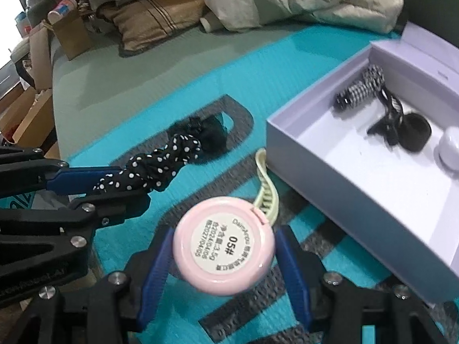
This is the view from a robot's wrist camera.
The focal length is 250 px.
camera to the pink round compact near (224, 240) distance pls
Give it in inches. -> 4.3 in
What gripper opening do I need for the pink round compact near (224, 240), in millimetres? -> 47 mm
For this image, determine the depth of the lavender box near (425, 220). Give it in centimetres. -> 17.6 cm
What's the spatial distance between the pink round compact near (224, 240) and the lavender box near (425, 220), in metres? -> 0.207 m
